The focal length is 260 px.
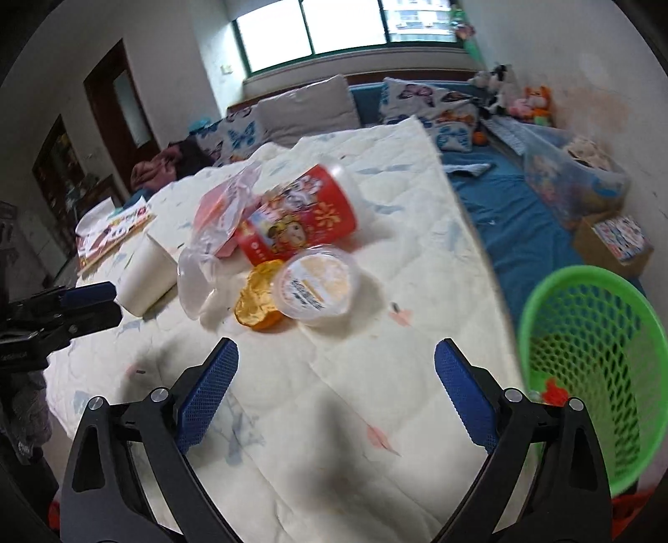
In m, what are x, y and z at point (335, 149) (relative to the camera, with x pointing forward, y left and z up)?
(0.476, 0.001, 0.239)

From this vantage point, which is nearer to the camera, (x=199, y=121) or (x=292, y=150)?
(x=292, y=150)

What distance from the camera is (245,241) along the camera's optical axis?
0.725 ft

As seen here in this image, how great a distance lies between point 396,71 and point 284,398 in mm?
2027

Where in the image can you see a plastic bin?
(575, 179)

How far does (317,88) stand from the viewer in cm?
127.5

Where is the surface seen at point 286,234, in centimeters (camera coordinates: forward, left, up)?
(22.1, 4.3, 3.1)

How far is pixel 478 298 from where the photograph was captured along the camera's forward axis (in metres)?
0.185

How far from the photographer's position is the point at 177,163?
1.523m

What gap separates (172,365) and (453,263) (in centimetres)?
27.8

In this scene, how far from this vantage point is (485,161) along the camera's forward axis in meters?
0.993

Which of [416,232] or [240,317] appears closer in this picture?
[240,317]

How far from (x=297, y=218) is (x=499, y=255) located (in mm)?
616

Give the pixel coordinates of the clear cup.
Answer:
(316, 285)

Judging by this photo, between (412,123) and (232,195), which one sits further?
(412,123)

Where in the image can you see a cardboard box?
[614, 241]

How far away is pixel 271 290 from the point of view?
0.639 feet

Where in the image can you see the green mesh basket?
(585, 355)

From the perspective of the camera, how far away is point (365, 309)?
0.204 meters

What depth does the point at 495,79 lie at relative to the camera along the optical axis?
954 mm

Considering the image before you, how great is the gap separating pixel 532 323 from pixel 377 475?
189mm

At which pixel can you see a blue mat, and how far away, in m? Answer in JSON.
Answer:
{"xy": [509, 208], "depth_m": 0.724}
